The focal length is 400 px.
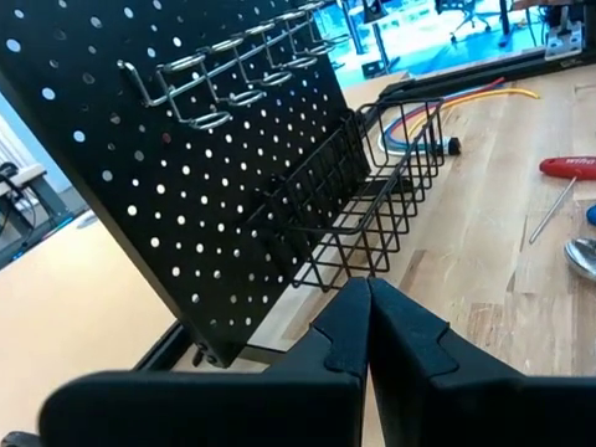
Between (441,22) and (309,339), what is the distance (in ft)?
14.84

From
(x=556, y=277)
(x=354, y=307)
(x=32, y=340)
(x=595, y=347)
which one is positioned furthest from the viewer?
(x=32, y=340)

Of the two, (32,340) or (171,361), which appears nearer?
(171,361)

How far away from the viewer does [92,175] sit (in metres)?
0.27

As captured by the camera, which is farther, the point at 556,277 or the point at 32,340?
the point at 32,340

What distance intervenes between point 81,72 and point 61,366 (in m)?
0.38

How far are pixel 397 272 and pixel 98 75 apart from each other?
299 mm

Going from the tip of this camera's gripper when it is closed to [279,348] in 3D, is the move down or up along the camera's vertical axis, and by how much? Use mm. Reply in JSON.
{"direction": "down", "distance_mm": 96}

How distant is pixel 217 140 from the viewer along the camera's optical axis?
35.4 centimetres

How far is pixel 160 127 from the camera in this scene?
0.31 meters

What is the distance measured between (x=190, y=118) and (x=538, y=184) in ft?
1.20

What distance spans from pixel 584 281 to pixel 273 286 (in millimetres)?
271

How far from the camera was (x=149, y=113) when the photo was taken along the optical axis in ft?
1.00

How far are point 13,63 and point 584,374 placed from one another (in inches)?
15.35

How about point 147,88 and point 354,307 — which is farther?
point 147,88

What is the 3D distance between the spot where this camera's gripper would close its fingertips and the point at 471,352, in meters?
0.05

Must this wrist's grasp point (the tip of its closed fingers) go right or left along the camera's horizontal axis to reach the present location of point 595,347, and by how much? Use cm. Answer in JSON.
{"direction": "right", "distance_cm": 18.1}

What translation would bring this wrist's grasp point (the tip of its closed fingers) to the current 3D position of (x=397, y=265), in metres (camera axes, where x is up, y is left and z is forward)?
(-0.022, -0.085, 0.300)

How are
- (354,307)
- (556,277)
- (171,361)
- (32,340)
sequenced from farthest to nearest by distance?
(32,340) > (171,361) > (556,277) > (354,307)

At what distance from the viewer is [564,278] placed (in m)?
0.31

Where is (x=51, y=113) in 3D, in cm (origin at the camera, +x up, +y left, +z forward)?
(6.5, 14.6, 25.1)

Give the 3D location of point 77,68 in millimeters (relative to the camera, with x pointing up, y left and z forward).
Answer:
(98, 138, 265)

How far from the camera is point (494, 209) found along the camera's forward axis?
0.42 metres

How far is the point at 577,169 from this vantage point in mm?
393

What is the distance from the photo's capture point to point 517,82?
712mm

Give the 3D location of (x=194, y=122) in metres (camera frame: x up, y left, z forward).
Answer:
(0.078, 0.079, 0.320)

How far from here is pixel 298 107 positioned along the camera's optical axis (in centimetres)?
44.0
